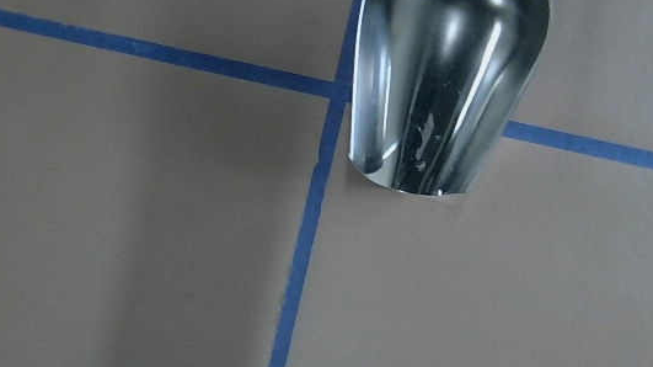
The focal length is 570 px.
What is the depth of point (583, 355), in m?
0.335
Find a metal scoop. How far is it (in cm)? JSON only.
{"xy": [454, 68], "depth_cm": 30.0}
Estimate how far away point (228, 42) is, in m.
0.338
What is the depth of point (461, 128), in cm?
30.7
